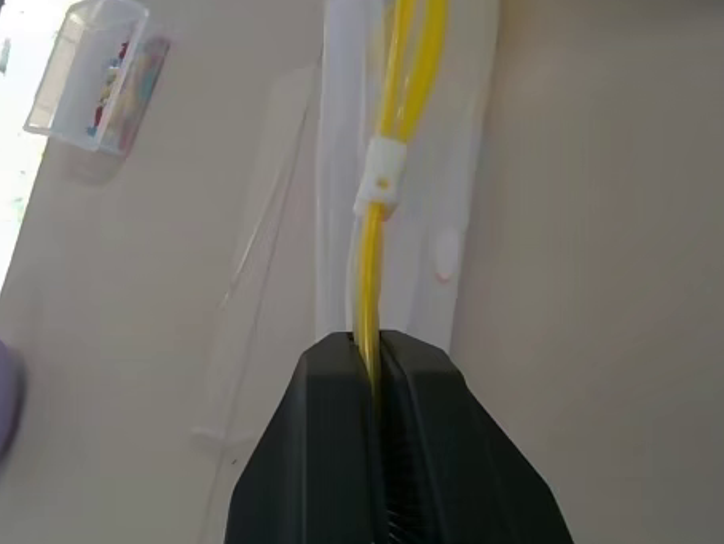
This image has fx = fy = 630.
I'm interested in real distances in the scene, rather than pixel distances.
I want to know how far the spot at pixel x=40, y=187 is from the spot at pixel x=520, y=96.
The vector from the spot at pixel x=40, y=187 to the spot at pixel x=520, y=96 has a length of 0.440 m.
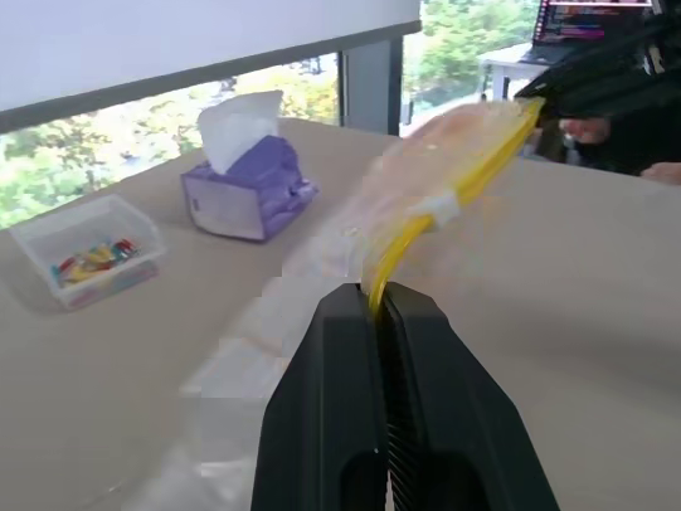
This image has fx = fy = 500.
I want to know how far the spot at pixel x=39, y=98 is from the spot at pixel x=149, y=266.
The vector from the spot at pixel x=39, y=98 to the spot at pixel x=149, y=266 has a length of 0.434 m.
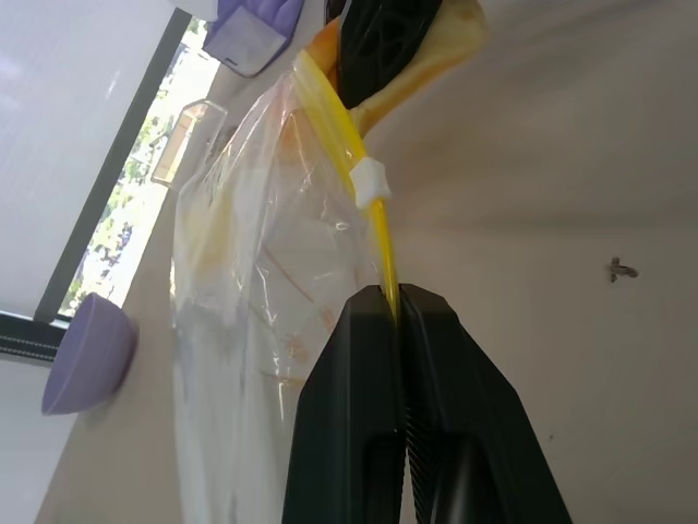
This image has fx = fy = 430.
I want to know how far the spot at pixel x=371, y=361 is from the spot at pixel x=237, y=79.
The vector from the spot at pixel x=371, y=361 to the spot at pixel x=237, y=79 has a length of 0.534 m.
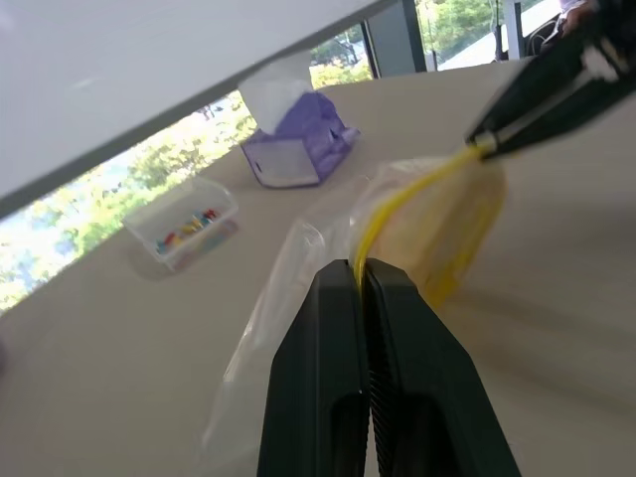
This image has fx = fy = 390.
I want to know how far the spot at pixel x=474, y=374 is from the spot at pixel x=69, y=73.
The vector from the spot at pixel x=474, y=374 to the spot at pixel x=69, y=73 has a length of 0.768 m.
